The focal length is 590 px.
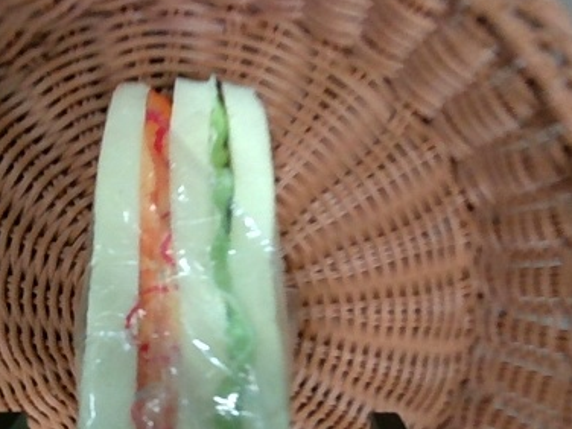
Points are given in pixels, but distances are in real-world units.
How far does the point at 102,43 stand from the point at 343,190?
0.096 m

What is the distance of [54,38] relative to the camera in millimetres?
196

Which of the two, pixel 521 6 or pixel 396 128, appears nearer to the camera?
pixel 521 6

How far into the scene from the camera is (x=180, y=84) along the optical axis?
18.1cm

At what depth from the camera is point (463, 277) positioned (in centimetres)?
21.6

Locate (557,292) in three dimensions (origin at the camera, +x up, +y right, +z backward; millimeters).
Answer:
(-25, 87, -192)

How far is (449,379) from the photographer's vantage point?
0.220 m

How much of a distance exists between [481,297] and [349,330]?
4.9cm

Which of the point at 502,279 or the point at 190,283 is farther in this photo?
the point at 502,279

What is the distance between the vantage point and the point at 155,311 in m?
0.139

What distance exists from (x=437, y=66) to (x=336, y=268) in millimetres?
76

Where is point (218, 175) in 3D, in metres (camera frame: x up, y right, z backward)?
(0.011, -0.019, -0.165)

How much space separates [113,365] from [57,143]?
0.101m

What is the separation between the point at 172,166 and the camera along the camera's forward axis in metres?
0.164

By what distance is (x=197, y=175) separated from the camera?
164 millimetres

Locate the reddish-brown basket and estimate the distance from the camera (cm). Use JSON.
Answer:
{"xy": [479, 174], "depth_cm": 20.1}

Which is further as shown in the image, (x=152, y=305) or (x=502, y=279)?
(x=502, y=279)

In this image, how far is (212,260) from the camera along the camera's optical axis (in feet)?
0.494
